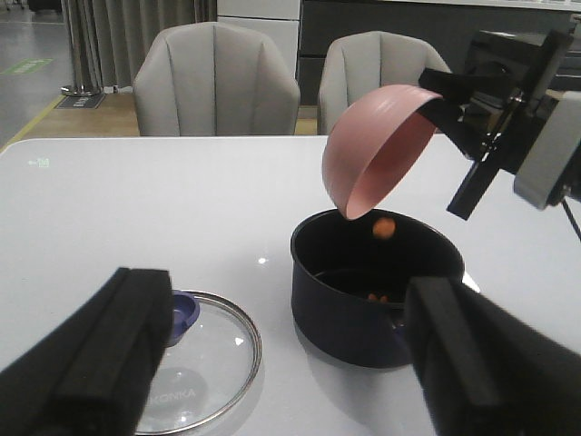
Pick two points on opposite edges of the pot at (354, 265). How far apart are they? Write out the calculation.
Actual size ≈ 17.2 cm
Edge pixels: (319, 348), (401, 215)
Apparent size = √((401 − 319)² + (348 − 215)²) = 156 px
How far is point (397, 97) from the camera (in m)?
0.352
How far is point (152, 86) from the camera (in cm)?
125.3
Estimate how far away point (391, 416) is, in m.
0.377
